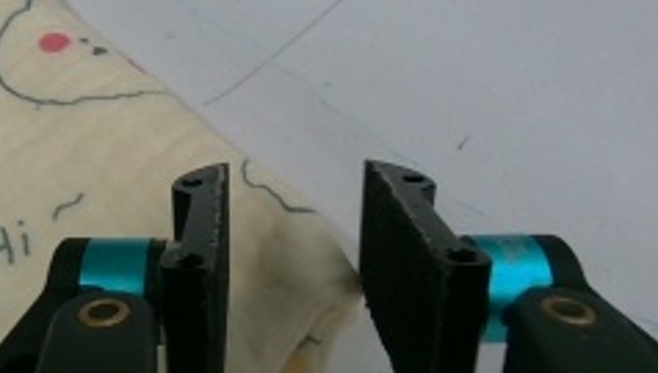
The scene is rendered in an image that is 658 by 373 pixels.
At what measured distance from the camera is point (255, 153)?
0.152 metres

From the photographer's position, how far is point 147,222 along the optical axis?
3.98 inches

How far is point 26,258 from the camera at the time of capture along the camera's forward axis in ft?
0.342

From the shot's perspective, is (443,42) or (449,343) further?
(443,42)

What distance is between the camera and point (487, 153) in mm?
151

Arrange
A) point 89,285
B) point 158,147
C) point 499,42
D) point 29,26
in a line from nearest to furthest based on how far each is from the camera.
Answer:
point 89,285 → point 158,147 → point 29,26 → point 499,42

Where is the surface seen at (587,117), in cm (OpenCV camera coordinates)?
(6.1, -1.7, 15.6)

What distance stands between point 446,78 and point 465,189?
1.26 inches

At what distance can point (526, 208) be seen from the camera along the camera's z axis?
14.4 centimetres

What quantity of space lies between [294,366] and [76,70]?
0.295 ft

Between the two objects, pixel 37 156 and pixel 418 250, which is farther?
pixel 37 156

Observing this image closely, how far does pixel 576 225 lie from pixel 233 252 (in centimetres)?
8.3

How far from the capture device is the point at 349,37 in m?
0.168

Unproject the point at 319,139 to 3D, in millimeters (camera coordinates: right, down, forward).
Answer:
(-3, -12, 154)

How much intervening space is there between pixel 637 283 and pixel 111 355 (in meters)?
0.115

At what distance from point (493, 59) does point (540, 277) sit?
9.5cm

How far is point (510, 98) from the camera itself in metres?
0.158

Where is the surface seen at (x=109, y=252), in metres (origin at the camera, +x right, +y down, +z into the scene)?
(-0.030, 0.009, 0.078)

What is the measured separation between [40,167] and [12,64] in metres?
0.033

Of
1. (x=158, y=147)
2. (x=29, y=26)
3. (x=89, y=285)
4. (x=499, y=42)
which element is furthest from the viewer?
(x=499, y=42)

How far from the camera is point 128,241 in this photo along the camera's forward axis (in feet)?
0.262

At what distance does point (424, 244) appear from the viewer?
7.9 cm

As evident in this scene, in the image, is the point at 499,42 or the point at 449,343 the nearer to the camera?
the point at 449,343
